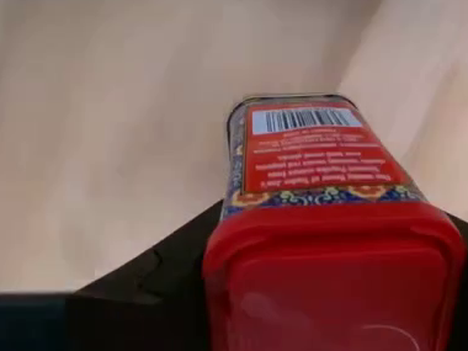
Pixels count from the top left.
Prompt: What's the straight-line gap from fingertip to the red-capped spice tin at pixel column 335, row 253?
Response: 4.7 cm.

